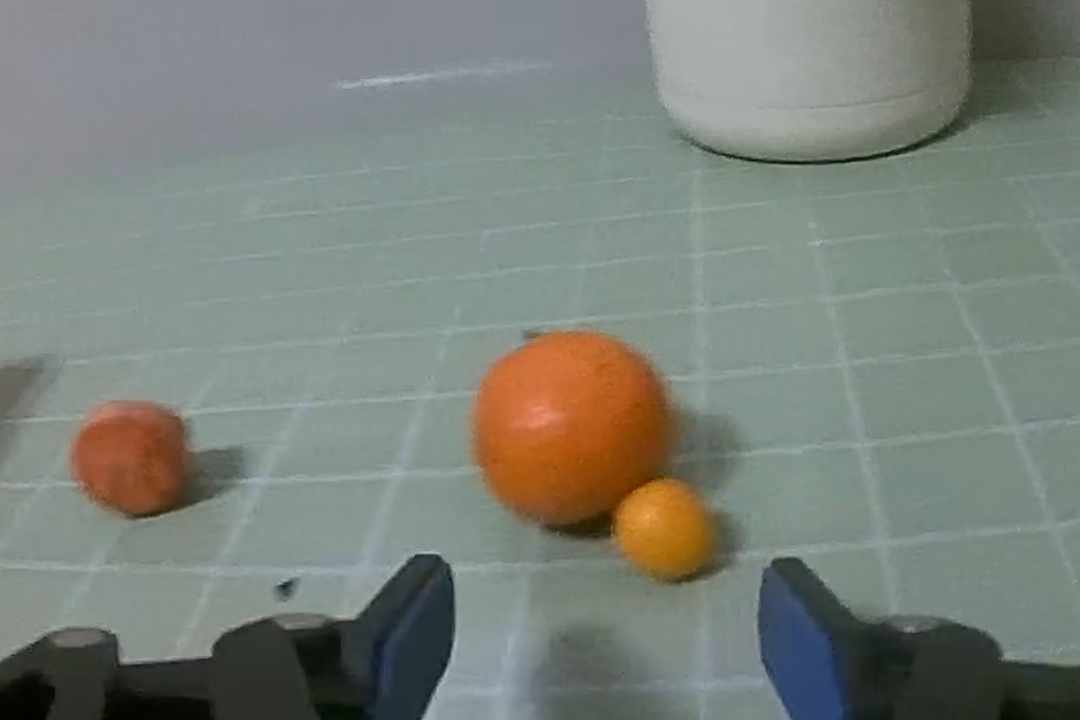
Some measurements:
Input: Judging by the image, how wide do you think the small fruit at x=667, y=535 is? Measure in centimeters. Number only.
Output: 2.1
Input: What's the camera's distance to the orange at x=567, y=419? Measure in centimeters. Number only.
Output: 20.0
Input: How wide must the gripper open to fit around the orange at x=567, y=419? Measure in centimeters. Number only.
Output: 4.1
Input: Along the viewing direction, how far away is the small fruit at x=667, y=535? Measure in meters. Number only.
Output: 0.195
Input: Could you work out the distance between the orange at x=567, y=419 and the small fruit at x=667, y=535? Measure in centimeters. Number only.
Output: 3.0
